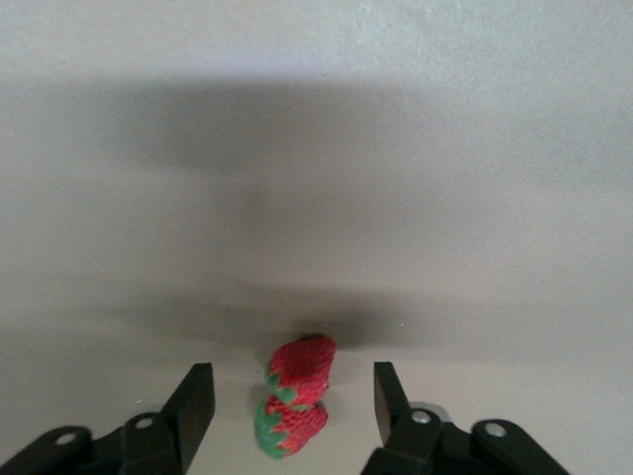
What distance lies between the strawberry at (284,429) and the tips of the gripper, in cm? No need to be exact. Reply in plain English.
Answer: approx 4 cm
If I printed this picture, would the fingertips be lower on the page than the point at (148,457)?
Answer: No.
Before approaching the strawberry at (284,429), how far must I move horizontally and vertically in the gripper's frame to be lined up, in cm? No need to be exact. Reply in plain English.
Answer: The gripper should go 1 cm left and 3 cm down.
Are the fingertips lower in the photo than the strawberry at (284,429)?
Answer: No.
